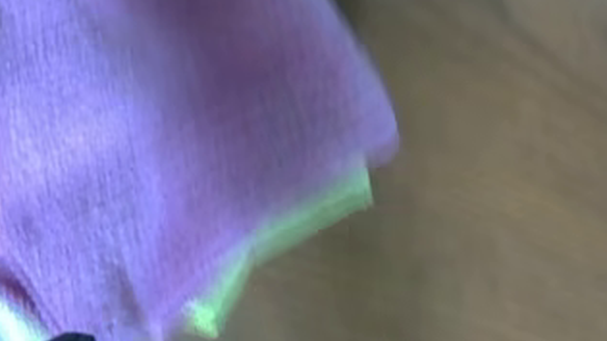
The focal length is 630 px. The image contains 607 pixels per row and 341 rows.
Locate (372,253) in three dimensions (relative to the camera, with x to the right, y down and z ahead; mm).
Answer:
(39, 45, 344)

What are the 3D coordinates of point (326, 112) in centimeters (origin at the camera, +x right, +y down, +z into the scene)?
(0.9, -2.1, 23.2)

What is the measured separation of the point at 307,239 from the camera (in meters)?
0.33

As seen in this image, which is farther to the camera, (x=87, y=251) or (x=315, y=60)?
(x=315, y=60)

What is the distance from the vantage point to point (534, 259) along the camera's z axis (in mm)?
373

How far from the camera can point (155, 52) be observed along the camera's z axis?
0.728 feet

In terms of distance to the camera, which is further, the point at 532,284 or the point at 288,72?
the point at 532,284

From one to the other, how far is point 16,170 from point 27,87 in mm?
25

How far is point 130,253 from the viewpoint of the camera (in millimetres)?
218

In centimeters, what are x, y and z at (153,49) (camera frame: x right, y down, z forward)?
(-5.1, -4.2, 22.2)

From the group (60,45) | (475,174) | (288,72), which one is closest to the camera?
(60,45)

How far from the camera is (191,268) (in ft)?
0.74

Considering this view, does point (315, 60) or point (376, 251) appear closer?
point (315, 60)

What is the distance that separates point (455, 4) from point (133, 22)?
0.669 feet

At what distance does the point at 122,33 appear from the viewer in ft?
0.71

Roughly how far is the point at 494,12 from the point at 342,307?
0.19 meters

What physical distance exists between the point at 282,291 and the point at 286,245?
2.4cm

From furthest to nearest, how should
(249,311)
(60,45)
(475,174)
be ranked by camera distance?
1. (475,174)
2. (249,311)
3. (60,45)

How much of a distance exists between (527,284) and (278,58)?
231 millimetres

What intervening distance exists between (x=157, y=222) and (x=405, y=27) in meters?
0.19

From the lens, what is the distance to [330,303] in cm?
33.8

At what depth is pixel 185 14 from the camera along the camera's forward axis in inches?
8.90

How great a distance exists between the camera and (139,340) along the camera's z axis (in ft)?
0.72
